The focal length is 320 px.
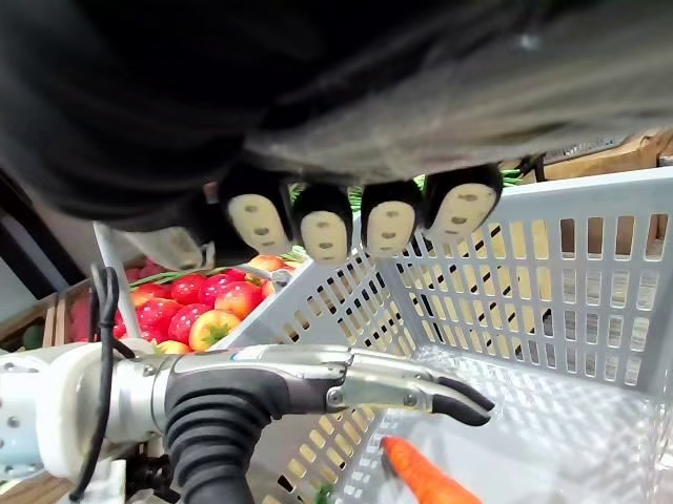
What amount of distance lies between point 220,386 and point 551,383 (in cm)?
31.5

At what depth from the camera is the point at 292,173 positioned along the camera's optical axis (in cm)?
7.5

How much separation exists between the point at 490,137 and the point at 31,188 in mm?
89

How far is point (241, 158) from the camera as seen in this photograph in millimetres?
70

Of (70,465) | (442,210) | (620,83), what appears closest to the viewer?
(620,83)

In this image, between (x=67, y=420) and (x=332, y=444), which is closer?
(x=67, y=420)

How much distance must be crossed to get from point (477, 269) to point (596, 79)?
9.80 inches

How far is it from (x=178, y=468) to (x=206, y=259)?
0.355 ft

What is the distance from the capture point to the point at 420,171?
6.9cm

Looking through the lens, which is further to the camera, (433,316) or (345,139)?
(433,316)

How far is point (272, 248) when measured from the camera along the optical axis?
0.097m

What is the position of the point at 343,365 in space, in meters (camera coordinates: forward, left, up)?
(0.172, -0.008, -0.055)

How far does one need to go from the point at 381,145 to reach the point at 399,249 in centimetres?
4.3

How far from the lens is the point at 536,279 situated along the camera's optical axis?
0.877 ft

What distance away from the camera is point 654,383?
0.254 meters

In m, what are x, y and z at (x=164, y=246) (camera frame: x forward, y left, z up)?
(0.086, 0.044, 0.005)

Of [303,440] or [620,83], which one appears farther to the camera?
[303,440]

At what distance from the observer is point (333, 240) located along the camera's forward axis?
0.093 metres

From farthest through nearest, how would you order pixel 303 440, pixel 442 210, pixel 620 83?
pixel 303 440, pixel 442 210, pixel 620 83

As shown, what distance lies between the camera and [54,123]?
0.050 meters

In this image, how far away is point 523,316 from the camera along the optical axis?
0.301 metres

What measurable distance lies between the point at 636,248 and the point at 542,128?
0.739ft

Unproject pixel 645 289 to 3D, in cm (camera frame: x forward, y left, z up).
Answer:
(21.9, -22.2, -1.7)
